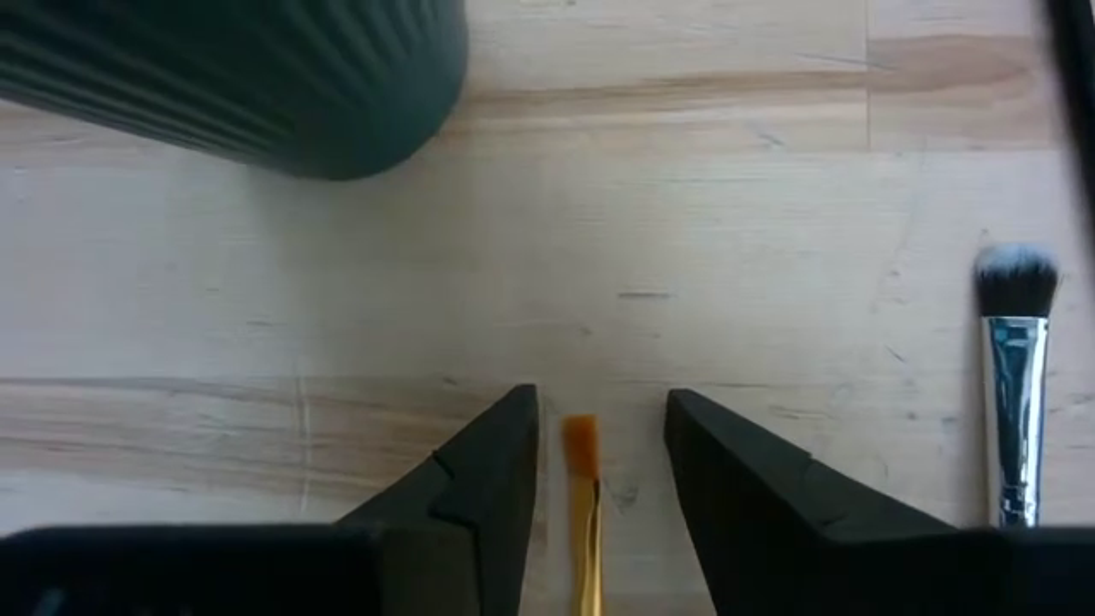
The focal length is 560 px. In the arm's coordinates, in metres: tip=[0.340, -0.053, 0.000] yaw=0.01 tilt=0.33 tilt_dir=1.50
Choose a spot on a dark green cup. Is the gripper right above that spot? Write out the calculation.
Dark green cup: pixel (240, 77)
Going straight down, the gripper lands at: (603, 410)
Offset right in the image: about -0.045 m
Offset up in the image: about 0.046 m
Image right, in the arm's axes = (cos(yaw), sin(yaw)) = (cos(0.01), sin(0.01)) = (1.000, 0.010)
Image up, in the arm's axes = (-sin(yaw), cos(yaw)) = (-0.010, 1.000)
Move = offset right * image right + offset up * image up = -0.045 * (1.000, 0.010) + 0.046 * (-0.010, 1.000) = (-0.045, 0.046) m
New position = tip + move = (0.340, -0.053) + (-0.045, 0.046) = (0.295, -0.007) m
Distance to move = sqrt((-0.045)^2 + 0.046^2) = 0.064 m
Lined up (within 0.02 m)? 0.064 >= 0.02, so no
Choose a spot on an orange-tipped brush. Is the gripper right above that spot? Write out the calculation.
Orange-tipped brush: pixel (584, 497)
Going straight down, the gripper lands at: (603, 410)
Offset right in the image: about -0.004 m
Offset up in the image: about -0.016 m
Image right, in the arm's axes = (cos(yaw), sin(yaw)) = (cos(0.01), sin(0.01)) = (1.000, 0.010)
Image up, in the arm's axes = (-sin(yaw), cos(yaw)) = (-0.010, 1.000)
Move = offset right * image right + offset up * image up = -0.004 * (1.000, 0.010) + (-0.016) * (-0.010, 1.000) = (-0.004, -0.016) m
New position = tip + move = (0.340, -0.053) + (-0.004, -0.016) = (0.336, -0.069) m
Distance to move = sqrt((-0.004)^2 + (-0.016)^2) = 0.016 m
Lined up (within 0.02 m)? 0.016 < 0.02, so yes
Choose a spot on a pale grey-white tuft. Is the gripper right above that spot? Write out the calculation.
Pale grey-white tuft: pixel (1017, 264)
Going straight down, the gripper lands at: (603, 410)
Offset right in the image: about 0.076 m
Offset up in the image: about 0.028 m
Image right, in the arm's axes = (cos(yaw), sin(yaw)) = (cos(0.01), sin(0.01)) = (1.000, 0.010)
Image up, in the arm's axes = (-sin(yaw), cos(yaw)) = (-0.010, 1.000)
Move = offset right * image right + offset up * image up = 0.076 * (1.000, 0.010) + 0.028 * (-0.010, 1.000) = (0.076, 0.029) m
New position = tip + move = (0.340, -0.053) + (0.076, 0.029) = (0.416, -0.024) m
Distance to move = sqrt(0.076^2 + 0.029^2) = 0.081 m
Lined up (within 0.02 m)? 0.081 >= 0.02, so no
